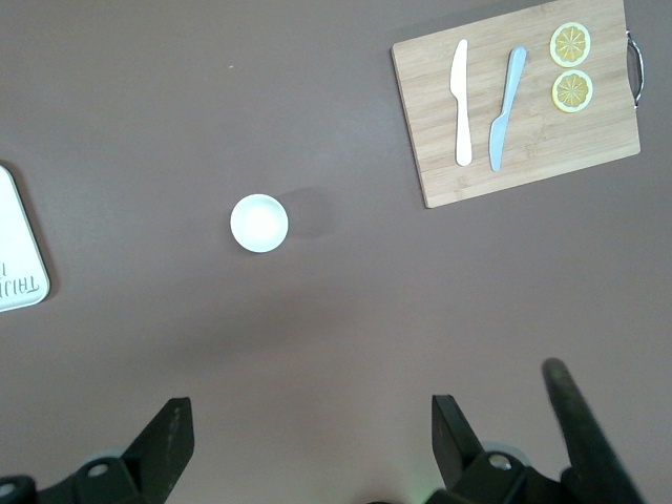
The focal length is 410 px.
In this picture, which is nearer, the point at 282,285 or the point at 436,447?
the point at 436,447

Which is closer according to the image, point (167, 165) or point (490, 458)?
point (490, 458)

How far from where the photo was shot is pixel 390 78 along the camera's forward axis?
58.4cm

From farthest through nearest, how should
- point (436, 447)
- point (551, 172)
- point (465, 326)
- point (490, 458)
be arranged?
point (465, 326), point (551, 172), point (436, 447), point (490, 458)

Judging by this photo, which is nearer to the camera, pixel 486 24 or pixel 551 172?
pixel 486 24

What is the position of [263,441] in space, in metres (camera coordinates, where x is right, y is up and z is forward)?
(-0.126, -0.313, 0.673)

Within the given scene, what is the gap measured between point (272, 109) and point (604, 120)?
0.483 m

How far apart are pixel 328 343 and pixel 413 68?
0.430 meters

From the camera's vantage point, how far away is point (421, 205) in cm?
61.6

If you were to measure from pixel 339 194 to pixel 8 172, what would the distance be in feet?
1.599

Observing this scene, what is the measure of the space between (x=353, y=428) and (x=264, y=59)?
59.2 centimetres

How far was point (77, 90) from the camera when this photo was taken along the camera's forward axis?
0.576m

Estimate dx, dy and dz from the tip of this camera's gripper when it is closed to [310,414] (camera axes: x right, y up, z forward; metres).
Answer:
(-0.036, -0.205, 0.504)

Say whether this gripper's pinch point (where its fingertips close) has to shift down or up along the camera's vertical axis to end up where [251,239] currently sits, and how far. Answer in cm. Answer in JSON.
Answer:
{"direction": "up", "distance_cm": 7.8}

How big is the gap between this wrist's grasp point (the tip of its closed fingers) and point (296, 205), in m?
0.470

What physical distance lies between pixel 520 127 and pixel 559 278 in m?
0.245

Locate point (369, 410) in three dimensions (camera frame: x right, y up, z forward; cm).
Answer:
(5.0, -25.8, 66.9)

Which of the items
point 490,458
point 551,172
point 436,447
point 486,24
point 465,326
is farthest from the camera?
point 465,326

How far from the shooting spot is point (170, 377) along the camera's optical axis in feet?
2.138

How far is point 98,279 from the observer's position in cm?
62.3

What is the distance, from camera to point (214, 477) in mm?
681

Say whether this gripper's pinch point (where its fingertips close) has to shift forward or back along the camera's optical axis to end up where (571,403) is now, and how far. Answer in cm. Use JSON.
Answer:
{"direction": "back", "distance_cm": 2.1}

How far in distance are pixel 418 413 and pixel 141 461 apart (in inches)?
24.60

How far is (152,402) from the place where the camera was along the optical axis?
0.658m

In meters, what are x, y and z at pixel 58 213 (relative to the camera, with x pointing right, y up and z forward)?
(-0.421, 0.060, 0.604)

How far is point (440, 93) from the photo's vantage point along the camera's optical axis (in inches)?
22.67

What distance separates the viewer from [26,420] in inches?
25.86
